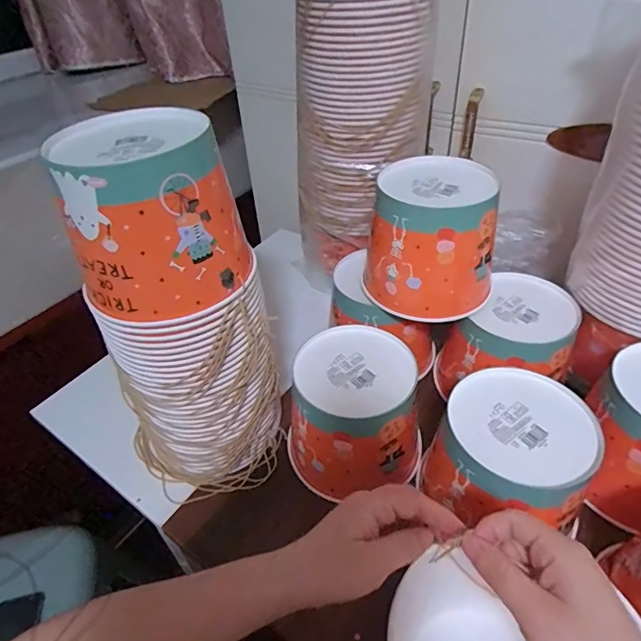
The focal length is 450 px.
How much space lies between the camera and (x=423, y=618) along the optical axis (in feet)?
1.35

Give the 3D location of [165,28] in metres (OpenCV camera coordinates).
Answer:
(-0.376, -0.705, 1.062)

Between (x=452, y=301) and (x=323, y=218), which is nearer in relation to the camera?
(x=452, y=301)

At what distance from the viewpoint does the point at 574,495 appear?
394 mm

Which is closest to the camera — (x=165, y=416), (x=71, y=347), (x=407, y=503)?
(x=407, y=503)

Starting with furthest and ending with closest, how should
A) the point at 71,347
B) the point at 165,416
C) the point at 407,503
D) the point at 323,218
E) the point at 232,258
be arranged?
the point at 71,347
the point at 323,218
the point at 165,416
the point at 232,258
the point at 407,503

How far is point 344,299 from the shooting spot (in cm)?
58.8

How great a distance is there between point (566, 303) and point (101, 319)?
1.680ft

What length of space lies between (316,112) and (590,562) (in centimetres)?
56.0

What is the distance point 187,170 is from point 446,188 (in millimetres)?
291

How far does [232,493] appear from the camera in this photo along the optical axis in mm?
525

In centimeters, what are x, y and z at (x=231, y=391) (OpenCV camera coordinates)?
(-9.1, 7.2, 45.9)

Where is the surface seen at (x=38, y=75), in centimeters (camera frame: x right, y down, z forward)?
(-79.7, -69.3, 123.2)

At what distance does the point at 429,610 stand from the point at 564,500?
0.15 meters

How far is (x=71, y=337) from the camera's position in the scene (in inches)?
36.04

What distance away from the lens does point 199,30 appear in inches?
42.37

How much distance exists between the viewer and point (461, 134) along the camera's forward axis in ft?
2.19

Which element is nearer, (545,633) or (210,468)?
(545,633)

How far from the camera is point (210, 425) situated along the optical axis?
1.560ft

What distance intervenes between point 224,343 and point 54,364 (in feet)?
2.27

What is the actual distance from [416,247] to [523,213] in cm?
30.0

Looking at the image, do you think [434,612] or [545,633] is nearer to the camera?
[545,633]

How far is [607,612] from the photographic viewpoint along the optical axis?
0.788ft
